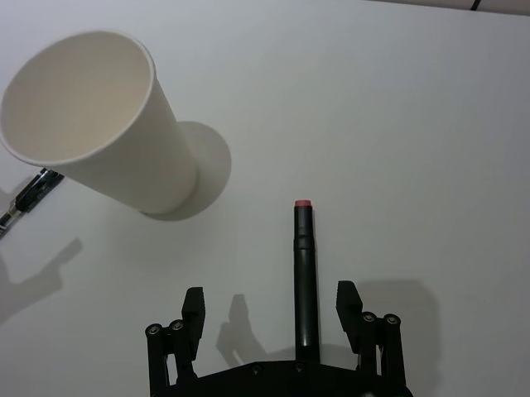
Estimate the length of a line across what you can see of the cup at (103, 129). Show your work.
Real span ≈ 8.2 cm
Opposite edges: (81, 182), (140, 43)
Span in pixels = √((140 − 81)² + (182 − 43)²) = 151 px
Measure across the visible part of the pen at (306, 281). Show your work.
Real span ≈ 1.5 cm
Opposite edges: (294, 281), (317, 281)
Span in pixels = 317 − 294 = 23 px
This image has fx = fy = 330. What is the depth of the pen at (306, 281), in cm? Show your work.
Distance = focal length × real span / span in pixels = 330 × 1.5 / 23 = 21.5 cm
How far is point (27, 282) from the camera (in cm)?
25.9
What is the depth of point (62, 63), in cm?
19.5
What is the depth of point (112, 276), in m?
0.25
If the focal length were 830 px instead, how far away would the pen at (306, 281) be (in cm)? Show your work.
Distance = focal length × real span / span in pixels = 830 × 1.5 / 23 = 54.1 cm
